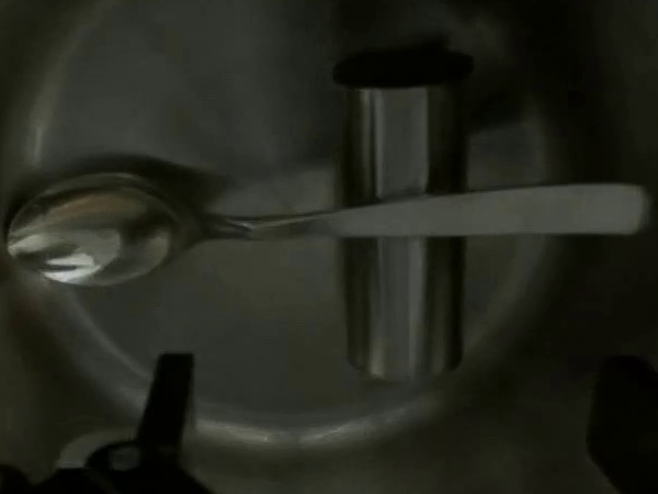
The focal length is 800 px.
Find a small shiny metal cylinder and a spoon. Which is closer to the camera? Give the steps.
Small shiny metal cylinder: at (403, 157), depth ≈ 18.7 cm
Spoon: at (105, 228), depth ≈ 21.2 cm
Depths: 18.7 < 21.2
Answer: small shiny metal cylinder
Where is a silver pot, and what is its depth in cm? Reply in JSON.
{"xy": [115, 27], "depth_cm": 20.6}
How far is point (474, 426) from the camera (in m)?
0.235
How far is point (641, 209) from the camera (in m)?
0.167
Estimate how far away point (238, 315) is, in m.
0.239
